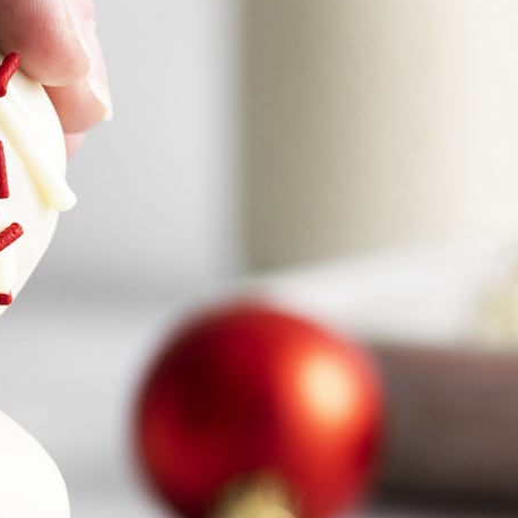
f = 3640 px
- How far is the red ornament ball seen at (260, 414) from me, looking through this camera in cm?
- Looks like 57.7 cm.
